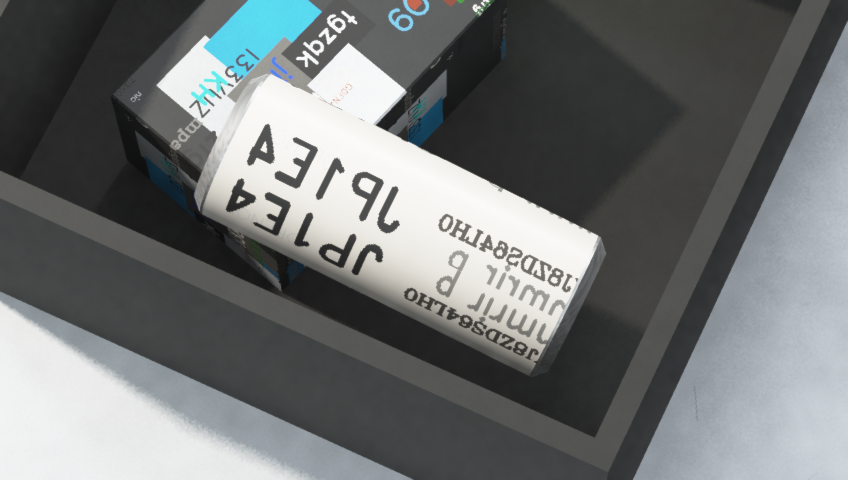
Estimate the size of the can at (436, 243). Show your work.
Physical size ≈ 13.3 cm
Edge pixels: (219, 136), (577, 312)
Size in pixels = √((577 − 219)² + (312 − 136)²) = 399 px
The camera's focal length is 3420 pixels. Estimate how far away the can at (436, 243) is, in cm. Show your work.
Depth = focal length × physical size ÷ size in pixels = 3420 × 13.3 ÷ 399 = 114.0 cm
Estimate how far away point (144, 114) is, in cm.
119.7
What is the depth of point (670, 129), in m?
1.264
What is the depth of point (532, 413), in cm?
110.6
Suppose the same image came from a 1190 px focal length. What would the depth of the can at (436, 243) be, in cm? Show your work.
Depth = focal length × physical size ÷ size in pixels = 1190 × 13.3 ÷ 399 = 39.7 cm
